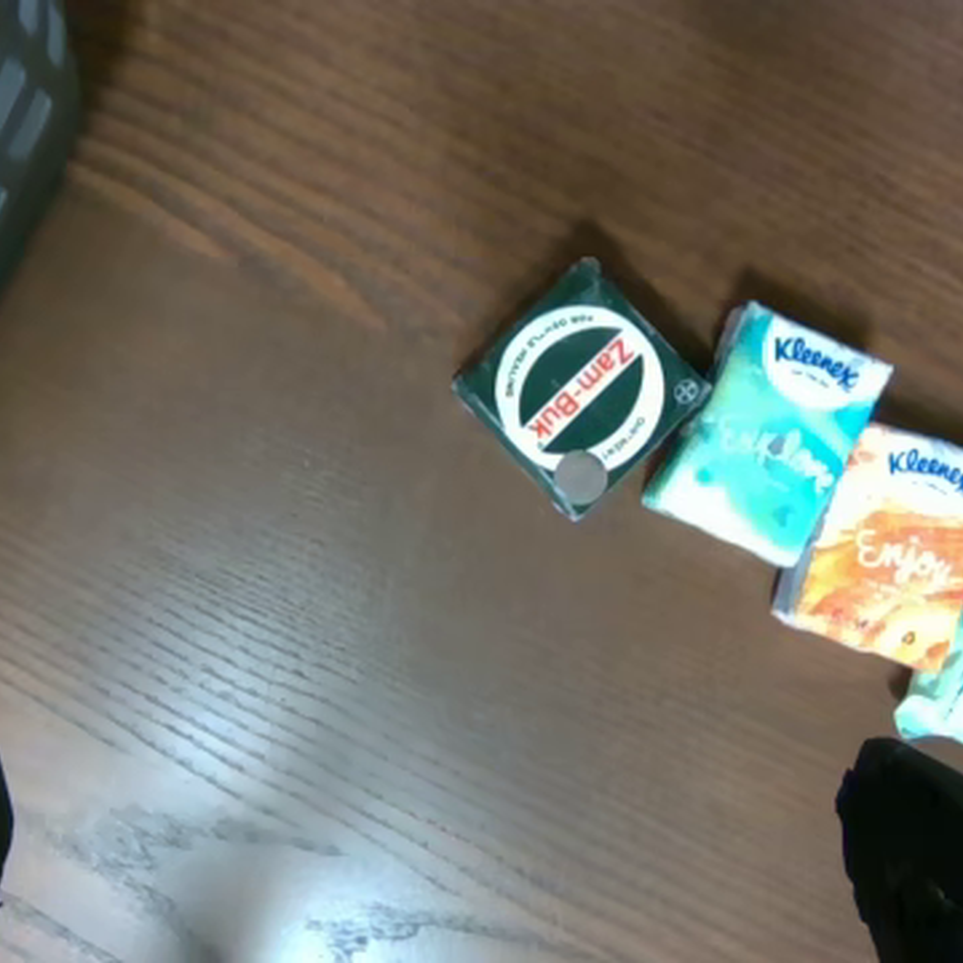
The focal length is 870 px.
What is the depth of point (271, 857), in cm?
32.2
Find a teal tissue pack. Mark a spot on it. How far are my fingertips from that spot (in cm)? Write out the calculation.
Where the fingertips would meet: pixel (406, 790), depth ~ 9.5 cm
Teal tissue pack: pixel (744, 482), depth ~ 28.1 cm
Forward = object depth - fingertip depth = 28.1 - 9.5 = 18.6 cm
Right of the fingertips ~ 10.7 cm
Down from the fingertips ~ -3.4 cm
Total distance = sqrt(forward**2 + right**2 + down**2) = sqrt(18.6**2 + 10.7**2 + (-3.4)**2) = 21.7 cm
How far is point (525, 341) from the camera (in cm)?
28.4
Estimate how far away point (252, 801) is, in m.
0.321
